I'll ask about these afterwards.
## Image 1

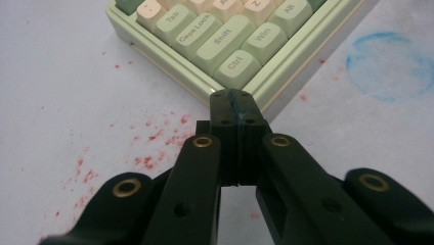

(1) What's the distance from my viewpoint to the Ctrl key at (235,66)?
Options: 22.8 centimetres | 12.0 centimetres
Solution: 12.0 centimetres
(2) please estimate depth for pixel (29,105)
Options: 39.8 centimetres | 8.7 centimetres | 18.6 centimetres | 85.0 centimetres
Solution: 18.6 centimetres
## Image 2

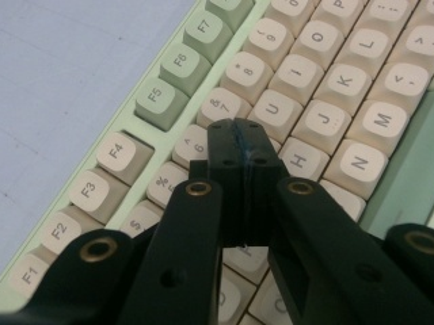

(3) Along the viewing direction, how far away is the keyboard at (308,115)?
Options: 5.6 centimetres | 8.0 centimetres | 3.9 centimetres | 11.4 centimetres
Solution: 11.4 centimetres
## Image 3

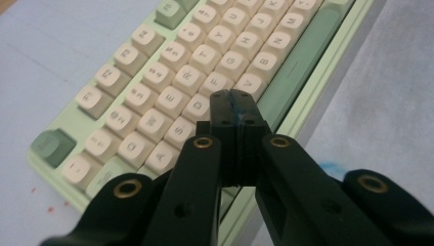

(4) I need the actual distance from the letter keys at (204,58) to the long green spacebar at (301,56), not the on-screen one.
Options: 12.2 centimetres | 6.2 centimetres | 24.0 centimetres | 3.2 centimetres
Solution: 6.2 centimetres
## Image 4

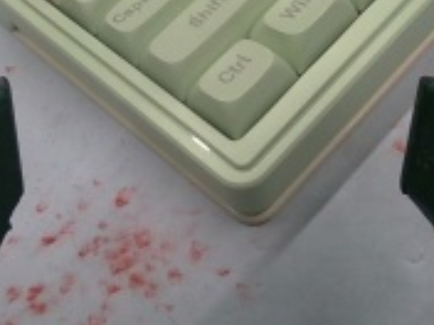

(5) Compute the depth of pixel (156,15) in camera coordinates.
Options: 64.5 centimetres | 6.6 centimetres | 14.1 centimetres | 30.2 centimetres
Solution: 14.1 centimetres
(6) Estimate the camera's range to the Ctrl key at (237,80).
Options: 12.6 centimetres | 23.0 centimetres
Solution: 12.6 centimetres
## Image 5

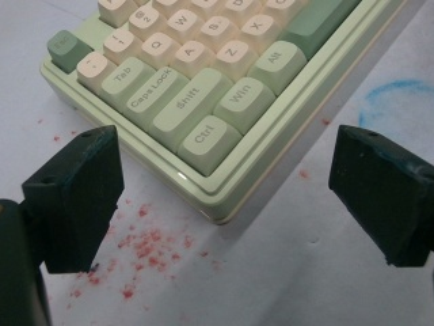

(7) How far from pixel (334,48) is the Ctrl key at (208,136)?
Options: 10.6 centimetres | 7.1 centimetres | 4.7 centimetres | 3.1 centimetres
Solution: 7.1 centimetres
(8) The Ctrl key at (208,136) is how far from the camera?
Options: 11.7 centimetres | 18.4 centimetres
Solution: 11.7 centimetres
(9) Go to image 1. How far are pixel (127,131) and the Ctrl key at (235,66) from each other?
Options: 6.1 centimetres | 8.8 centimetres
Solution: 8.8 centimetres
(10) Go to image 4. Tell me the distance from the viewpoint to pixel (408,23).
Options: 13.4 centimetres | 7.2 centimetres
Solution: 13.4 centimetres
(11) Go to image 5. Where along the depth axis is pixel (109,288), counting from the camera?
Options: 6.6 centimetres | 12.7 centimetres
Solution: 12.7 centimetres
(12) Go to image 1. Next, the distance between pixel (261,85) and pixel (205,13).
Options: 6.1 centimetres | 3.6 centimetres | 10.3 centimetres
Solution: 6.1 centimetres
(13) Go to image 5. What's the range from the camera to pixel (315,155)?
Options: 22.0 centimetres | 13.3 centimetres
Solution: 13.3 centimetres
